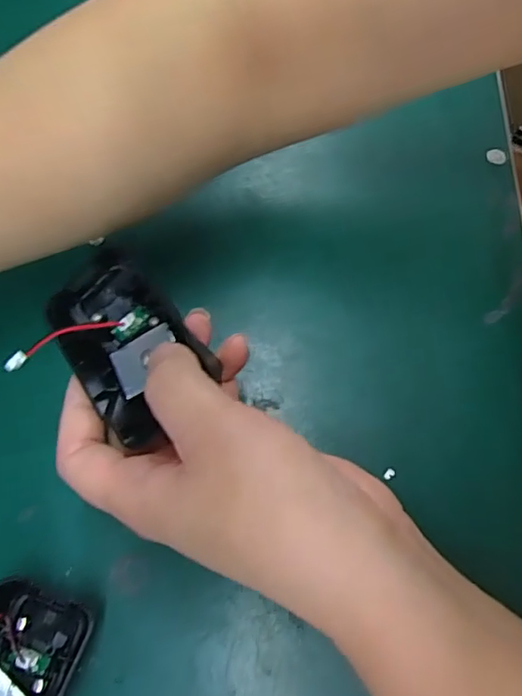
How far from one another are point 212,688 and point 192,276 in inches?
7.28

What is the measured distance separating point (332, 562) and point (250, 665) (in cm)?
10.6

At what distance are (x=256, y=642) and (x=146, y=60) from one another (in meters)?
0.222

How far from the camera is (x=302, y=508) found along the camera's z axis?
145mm

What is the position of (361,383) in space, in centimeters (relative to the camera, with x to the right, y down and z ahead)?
(4.8, 1.7, 25.9)

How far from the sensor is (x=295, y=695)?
213mm

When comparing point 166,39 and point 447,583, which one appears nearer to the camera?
point 447,583

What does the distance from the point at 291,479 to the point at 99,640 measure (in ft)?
0.439

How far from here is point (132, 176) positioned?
0.211 metres

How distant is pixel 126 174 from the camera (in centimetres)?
20.9

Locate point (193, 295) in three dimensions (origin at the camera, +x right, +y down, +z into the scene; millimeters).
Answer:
(-34, -27, 278)

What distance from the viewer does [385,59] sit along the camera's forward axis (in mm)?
188

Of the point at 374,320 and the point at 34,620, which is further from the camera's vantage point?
the point at 374,320

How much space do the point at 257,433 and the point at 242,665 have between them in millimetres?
123

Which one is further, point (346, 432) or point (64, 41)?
point (346, 432)

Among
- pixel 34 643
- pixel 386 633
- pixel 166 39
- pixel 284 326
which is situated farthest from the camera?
pixel 284 326

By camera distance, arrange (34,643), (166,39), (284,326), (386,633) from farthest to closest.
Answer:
(284,326) → (34,643) → (166,39) → (386,633)

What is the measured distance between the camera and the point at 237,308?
276 mm

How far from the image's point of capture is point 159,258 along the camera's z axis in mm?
288

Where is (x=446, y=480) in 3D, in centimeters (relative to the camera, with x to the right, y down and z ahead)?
(8.2, 5.9, 24.2)

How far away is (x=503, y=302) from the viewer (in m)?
0.275

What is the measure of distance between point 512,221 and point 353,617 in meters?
0.228

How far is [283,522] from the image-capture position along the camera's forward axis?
5.73 inches
